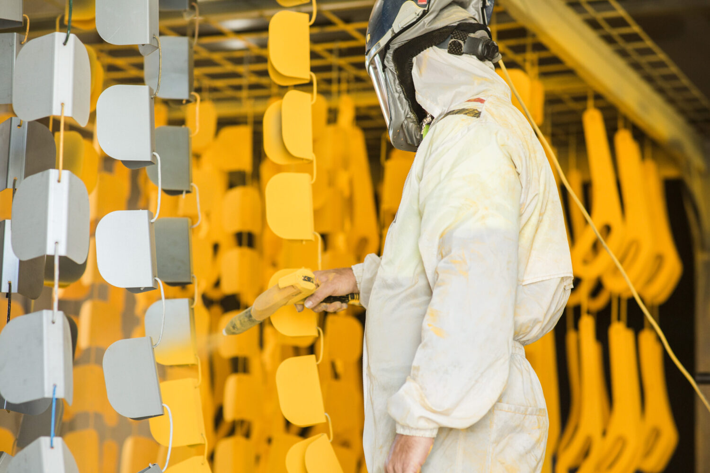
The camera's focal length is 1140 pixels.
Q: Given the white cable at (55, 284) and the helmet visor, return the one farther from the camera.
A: the helmet visor
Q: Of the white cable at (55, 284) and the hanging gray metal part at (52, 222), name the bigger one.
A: the hanging gray metal part
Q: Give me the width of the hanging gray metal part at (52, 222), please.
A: about 0.11 m
